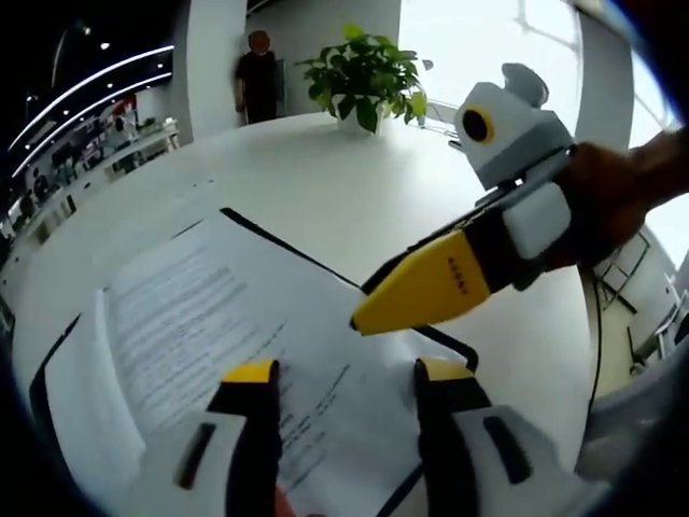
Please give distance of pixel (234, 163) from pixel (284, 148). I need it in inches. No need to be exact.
5 in
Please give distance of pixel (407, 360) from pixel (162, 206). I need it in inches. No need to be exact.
16 in
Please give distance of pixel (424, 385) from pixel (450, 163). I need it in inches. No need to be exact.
21 in
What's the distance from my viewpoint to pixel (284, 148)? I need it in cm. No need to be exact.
48 cm
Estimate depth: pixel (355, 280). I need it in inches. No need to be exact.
7 in
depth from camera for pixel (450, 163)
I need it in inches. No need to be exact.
19 in
